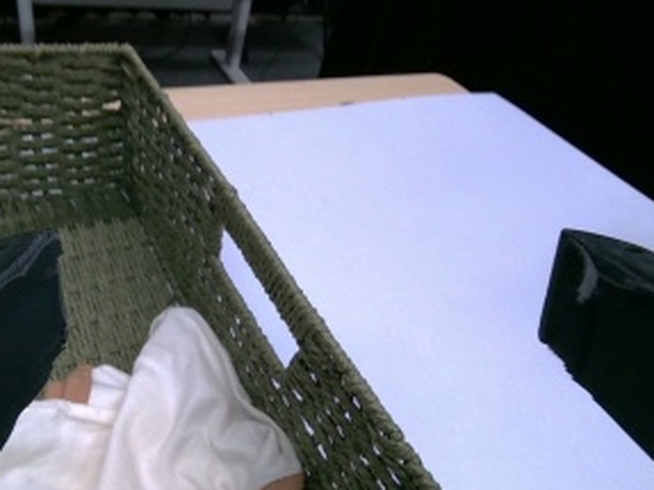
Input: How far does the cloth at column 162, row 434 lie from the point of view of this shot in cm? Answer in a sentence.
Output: I'd say 22.6 cm.
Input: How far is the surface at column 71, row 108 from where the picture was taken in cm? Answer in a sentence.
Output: I'd estimate 31.1 cm.
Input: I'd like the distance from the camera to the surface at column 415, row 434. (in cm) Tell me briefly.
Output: Looks like 30.5 cm.
